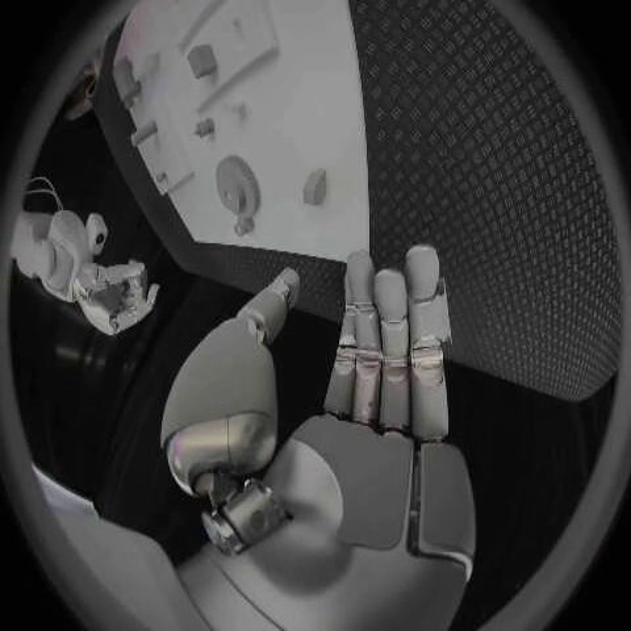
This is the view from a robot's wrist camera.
Estimate the distance between the camera and point (209,209). 23.9 centimetres
Which of point (204,151) and point (170,327) is at the front, depth-wise? point (204,151)
point (262,214) further from lens than point (195,285) no
Point (442,208) nearer to the lens than point (476,343)? yes
